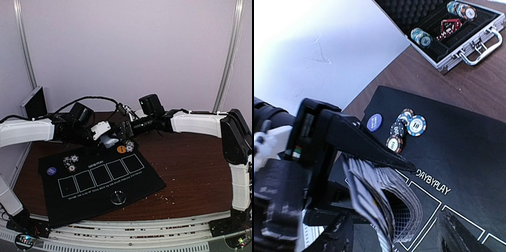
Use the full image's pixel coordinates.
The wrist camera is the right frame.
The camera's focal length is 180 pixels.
Seen from the camera, the purple round disc seen at (374, 122) lies at a depth of 43 centimeters.
The range from the camera to the open aluminium case seen at (460, 55) is 31 centimeters.
The camera is separated from the spot at pixel (285, 187) by 6 centimeters.
Measured from the camera, the spot at pixel (308, 48) is 50 centimeters away.
